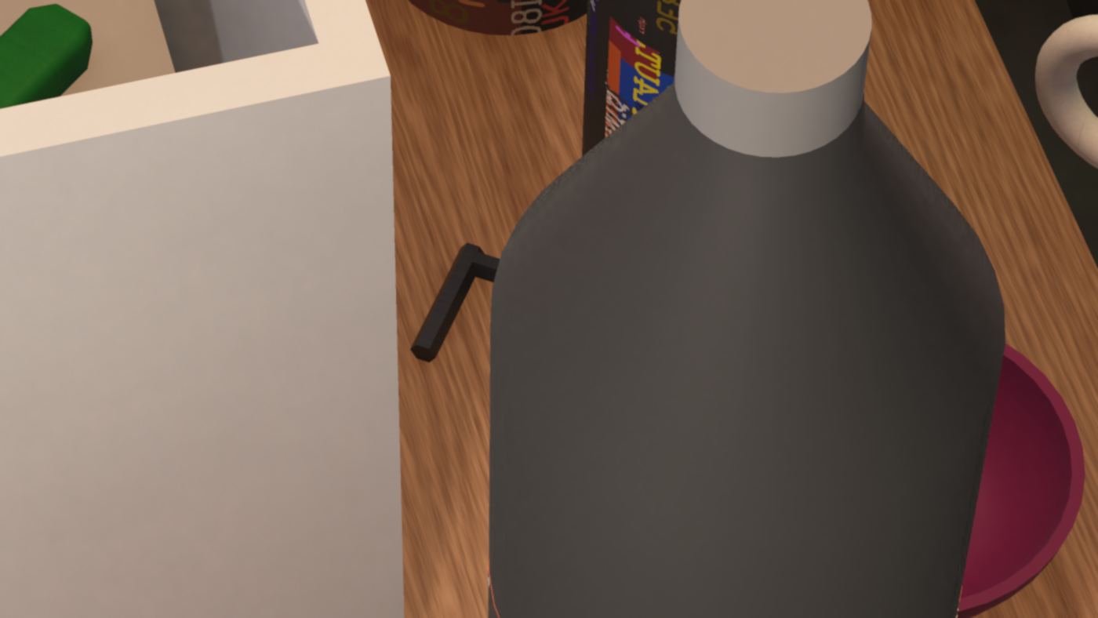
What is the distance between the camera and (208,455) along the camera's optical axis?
828 mm

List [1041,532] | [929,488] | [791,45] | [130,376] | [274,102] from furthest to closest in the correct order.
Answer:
[1041,532]
[130,376]
[274,102]
[929,488]
[791,45]

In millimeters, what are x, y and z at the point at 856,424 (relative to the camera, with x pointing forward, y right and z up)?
(671, 50, -19)

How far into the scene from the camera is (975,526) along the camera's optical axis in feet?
3.115

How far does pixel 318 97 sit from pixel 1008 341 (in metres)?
0.287

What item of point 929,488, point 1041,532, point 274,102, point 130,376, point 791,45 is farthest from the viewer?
point 1041,532

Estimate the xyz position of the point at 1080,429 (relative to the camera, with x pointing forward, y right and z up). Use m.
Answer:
(0.971, 0.125, -0.028)

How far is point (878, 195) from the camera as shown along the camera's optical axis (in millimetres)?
660

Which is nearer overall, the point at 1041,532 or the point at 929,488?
the point at 929,488

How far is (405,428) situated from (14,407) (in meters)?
0.186

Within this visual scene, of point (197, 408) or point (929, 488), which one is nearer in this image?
point (929, 488)

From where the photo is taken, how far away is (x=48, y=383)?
2.603ft

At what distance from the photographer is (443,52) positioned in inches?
40.78

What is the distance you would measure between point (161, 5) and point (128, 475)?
0.748 feet

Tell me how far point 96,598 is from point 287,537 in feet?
0.137

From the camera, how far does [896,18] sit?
1.045 meters

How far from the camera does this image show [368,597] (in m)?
0.887

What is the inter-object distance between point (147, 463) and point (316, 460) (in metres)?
0.036

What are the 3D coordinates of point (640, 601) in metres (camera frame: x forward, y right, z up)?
(0.700, 0.016, -0.050)

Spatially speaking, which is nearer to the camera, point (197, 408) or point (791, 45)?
point (791, 45)

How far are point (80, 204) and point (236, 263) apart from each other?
0.039 metres

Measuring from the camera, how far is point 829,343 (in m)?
0.662

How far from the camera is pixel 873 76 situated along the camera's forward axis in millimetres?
1033
